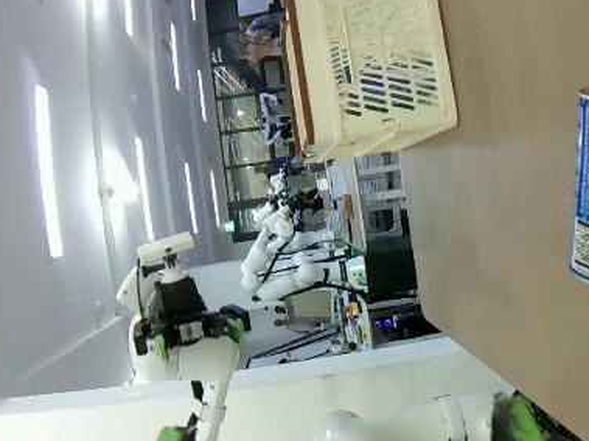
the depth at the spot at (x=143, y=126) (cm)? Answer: Around 529.0cm.
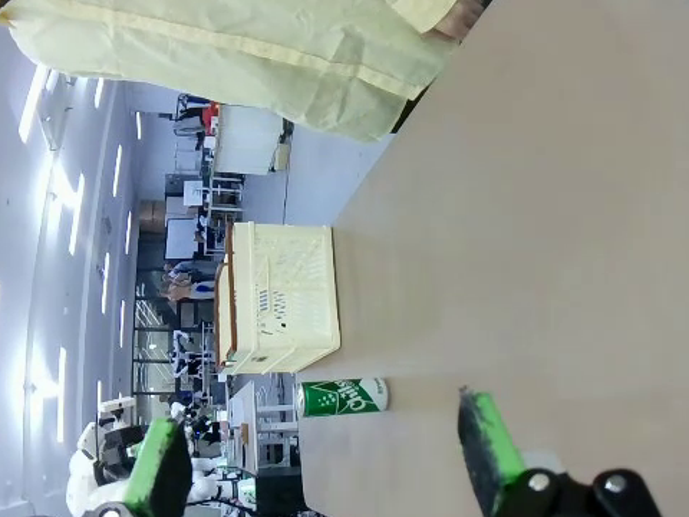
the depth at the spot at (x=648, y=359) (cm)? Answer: Around 31.8cm.
